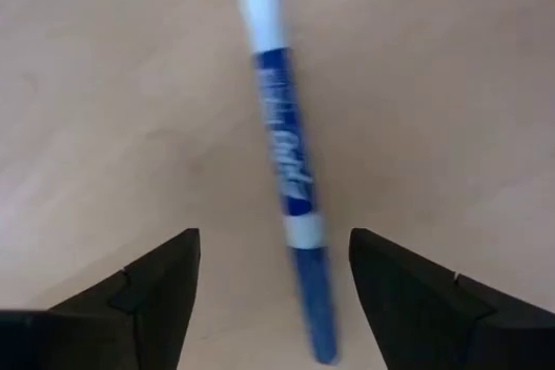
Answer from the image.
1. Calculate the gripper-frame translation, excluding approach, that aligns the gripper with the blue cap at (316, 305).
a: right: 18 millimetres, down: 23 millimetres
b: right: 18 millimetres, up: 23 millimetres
a
